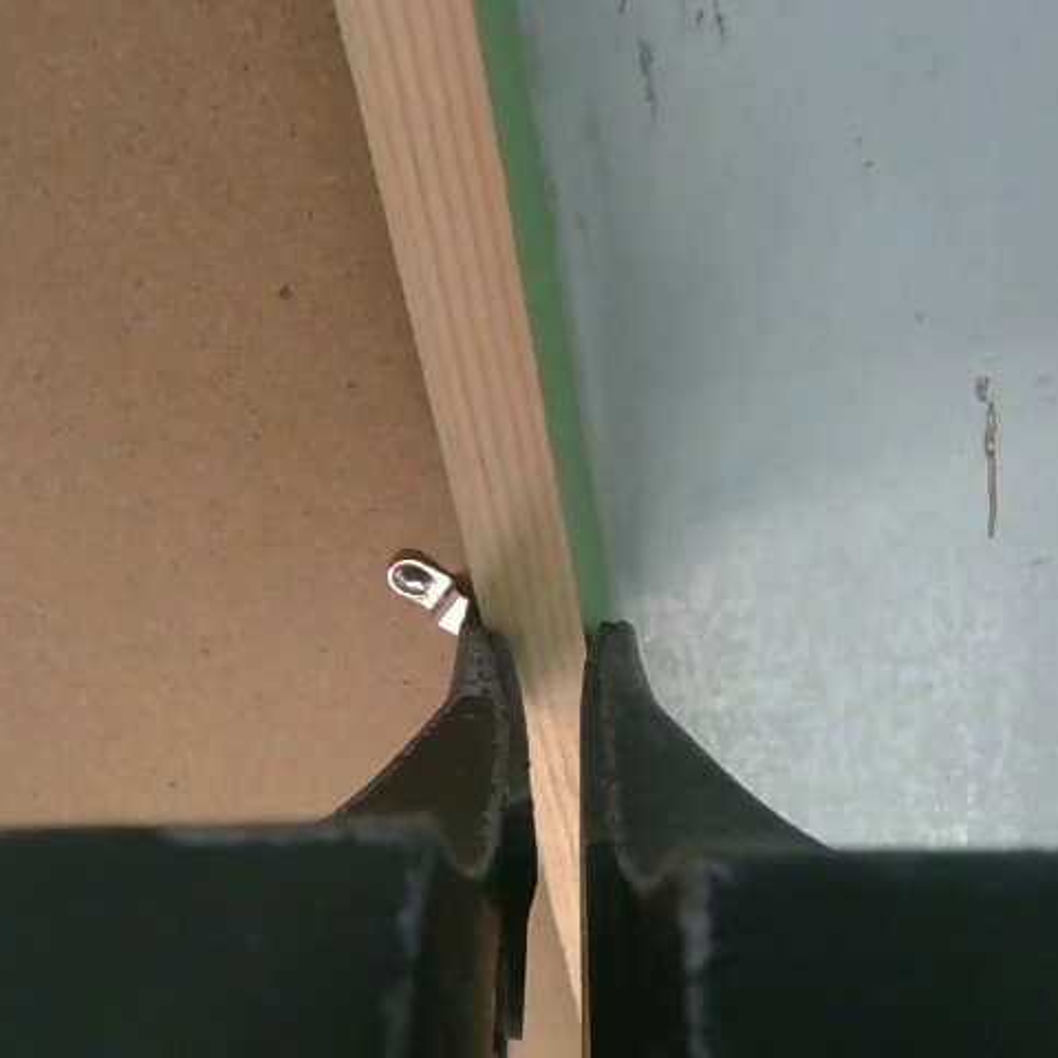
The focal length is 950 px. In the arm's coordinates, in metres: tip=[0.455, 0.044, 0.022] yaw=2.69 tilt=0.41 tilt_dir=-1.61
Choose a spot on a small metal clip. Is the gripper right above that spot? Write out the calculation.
Small metal clip: at (426, 589)
Going straight down, the gripper lands at: (569, 605)
Offset right in the picture: about -0.024 m
Offset up in the picture: about 0.003 m
Picture right, in the arm's axes = (cos(yaw), sin(yaw)) = (cos(2.69), sin(2.69)) = (-0.900, 0.436)
Picture up, in the arm's axes = (-sin(yaw), cos(yaw)) = (-0.436, -0.900)
Move = offset right * picture right + offset up * picture up = -0.024 * (-0.900, 0.436) + 0.003 * (-0.436, -0.900) = (0.020, -0.013) m
Target = tip + move = (0.455, 0.044) + (0.020, -0.013) = (0.475, 0.031) m
Length of the move = sqrt(0.020^2 + (-0.013)^2) = 0.024 m
Lined up (within 0.02 m)? 0.024 >= 0.02, so no
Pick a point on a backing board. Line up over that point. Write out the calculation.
Backing board: at (3, 375)
Going straight down, the gripper lands at: (569, 605)
Offset right in the picture: about -0.091 m
Offset up in the picture: about 0.036 m
Picture right, in the arm's axes = (cos(yaw), sin(yaw)) = (cos(2.69), sin(2.69)) = (-0.900, 0.436)
Picture up, in the arm's axes = (-sin(yaw), cos(yaw)) = (-0.436, -0.900)
Move = offset right * picture right + offset up * picture up = -0.091 * (-0.900, 0.436) + 0.036 * (-0.436, -0.900) = (0.066, -0.072) m
Target = tip + move = (0.455, 0.044) + (0.066, -0.072) = (0.521, -0.028) m
Length of the move = sqrt(0.066^2 + (-0.072)^2) = 0.098 m
Already lined up (within 0.02 m)? 0.098 >= 0.02, so no
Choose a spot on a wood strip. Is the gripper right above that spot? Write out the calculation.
Wood strip: at (444, 287)
Going straight down, the gripper lands at: (569, 605)
Offset right in the picture: about -0.014 m
Offset up in the picture: about 0.057 m
Picture right, in the arm's axes = (cos(yaw), sin(yaw)) = (cos(2.69), sin(2.69)) = (-0.900, 0.436)
Picture up, in the arm's axes = (-sin(yaw), cos(yaw)) = (-0.436, -0.900)
Move = offset right * picture right + offset up * picture up = -0.014 * (-0.900, 0.436) + 0.057 * (-0.436, -0.900) = (-0.012, -0.057) m
Target = tip + move = (0.455, 0.044) + (-0.012, -0.057) = (0.443, -0.013) m
Length of the move = sqrt((-0.012)^2 + (-0.057)^2) = 0.058 m
Lined up (within 0.02 m)? 0.058 >= 0.02, so no
